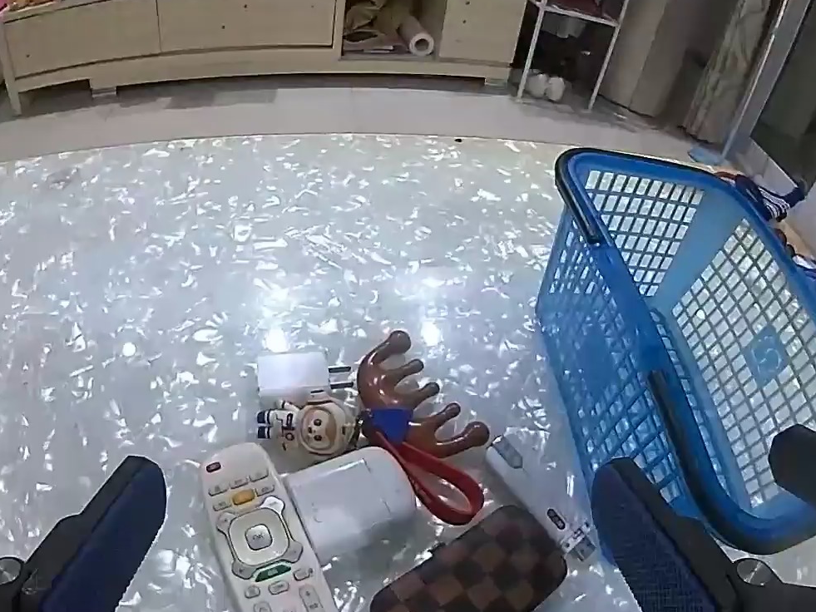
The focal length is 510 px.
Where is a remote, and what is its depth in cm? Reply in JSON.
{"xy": [270, 564], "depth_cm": 24.5}
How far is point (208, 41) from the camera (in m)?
1.405
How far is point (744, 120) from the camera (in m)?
1.661
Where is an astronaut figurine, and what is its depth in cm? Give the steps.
Position in the image: (325, 429)
Edge pixels: (301, 449), (316, 390)
Size in pixels = sqrt((316 - 301)^2 + (449 - 390)^2) = 61 px
Real size ≈ 3.7 cm
Distance from the camera = focal length * real size / size in pixels = 510 * 3.7 / 61 = 30.9 cm
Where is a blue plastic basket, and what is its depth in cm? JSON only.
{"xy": [690, 343], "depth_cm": 39.4}
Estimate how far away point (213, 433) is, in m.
0.319
